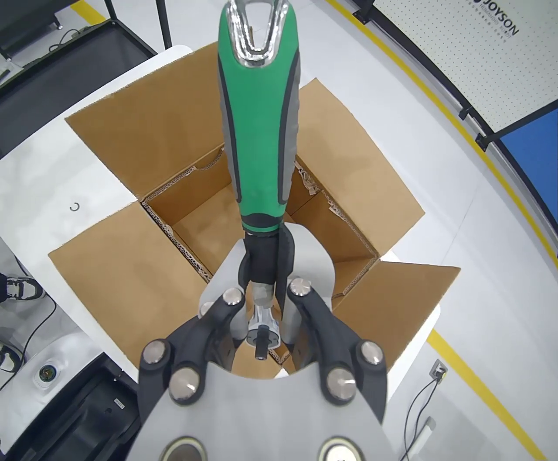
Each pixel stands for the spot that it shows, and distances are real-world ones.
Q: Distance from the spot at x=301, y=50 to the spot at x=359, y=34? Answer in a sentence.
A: The distance is about 0.65m.
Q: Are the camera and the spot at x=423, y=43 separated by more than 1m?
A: yes
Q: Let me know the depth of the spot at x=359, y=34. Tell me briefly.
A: Around 1.66m.
